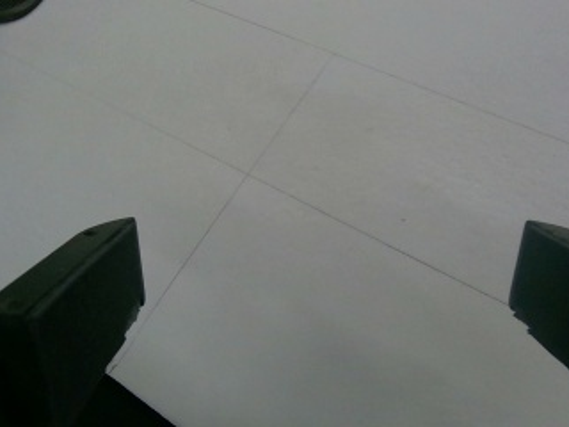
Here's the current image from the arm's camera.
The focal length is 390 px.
What's the depth to the spot at pixel 272,31 (cm)?

23.6 centimetres

Work out which of the spot at pixel 290,145 and the spot at pixel 153,310 is closer to the camera.

The spot at pixel 153,310

The spot at pixel 176,333 — depth (cm)?

16.8 centimetres

distance camera the spot at pixel 372,386
Answer in cm.

15.4 centimetres

